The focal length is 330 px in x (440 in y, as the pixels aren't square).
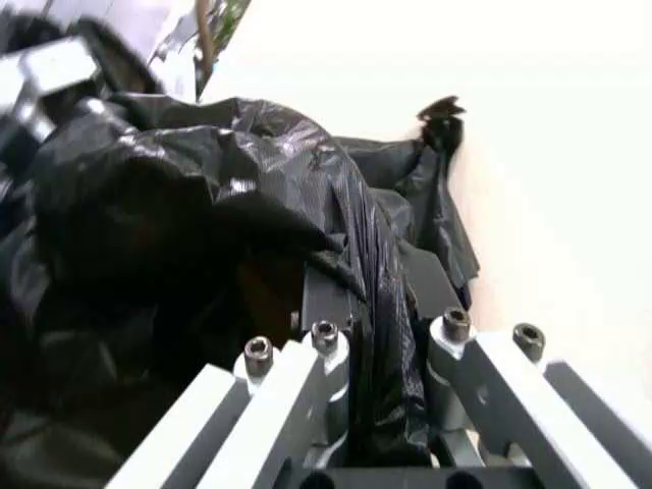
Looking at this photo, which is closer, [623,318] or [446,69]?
[623,318]

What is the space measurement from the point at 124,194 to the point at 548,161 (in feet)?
1.608

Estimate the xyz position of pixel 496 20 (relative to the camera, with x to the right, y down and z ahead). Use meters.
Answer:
(0.276, -0.266, 0.513)

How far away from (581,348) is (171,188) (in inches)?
17.49

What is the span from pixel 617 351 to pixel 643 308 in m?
0.045

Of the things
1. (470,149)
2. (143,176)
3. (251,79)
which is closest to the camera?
(143,176)

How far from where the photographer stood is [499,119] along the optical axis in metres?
0.471

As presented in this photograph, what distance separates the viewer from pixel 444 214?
42.4 centimetres

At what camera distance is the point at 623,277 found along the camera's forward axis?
0.369 meters

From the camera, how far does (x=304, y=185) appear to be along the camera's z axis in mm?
112

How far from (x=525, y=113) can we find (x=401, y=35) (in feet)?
0.771

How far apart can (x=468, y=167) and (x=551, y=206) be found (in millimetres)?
112

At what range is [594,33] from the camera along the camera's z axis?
1.460ft

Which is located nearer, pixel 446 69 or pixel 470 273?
pixel 470 273

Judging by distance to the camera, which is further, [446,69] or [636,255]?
[446,69]

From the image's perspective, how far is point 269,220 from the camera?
11.1 centimetres

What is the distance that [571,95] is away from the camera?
1.438ft

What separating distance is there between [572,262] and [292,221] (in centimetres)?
42.4

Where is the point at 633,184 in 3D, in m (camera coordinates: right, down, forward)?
(0.370, -0.054, 0.385)

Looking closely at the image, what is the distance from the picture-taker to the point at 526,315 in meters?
0.402

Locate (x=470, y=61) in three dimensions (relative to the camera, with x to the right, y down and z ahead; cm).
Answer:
(23.3, -21.7, 51.3)

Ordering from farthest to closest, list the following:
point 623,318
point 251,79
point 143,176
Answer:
point 251,79
point 623,318
point 143,176

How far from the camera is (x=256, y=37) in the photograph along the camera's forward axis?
2.459 feet
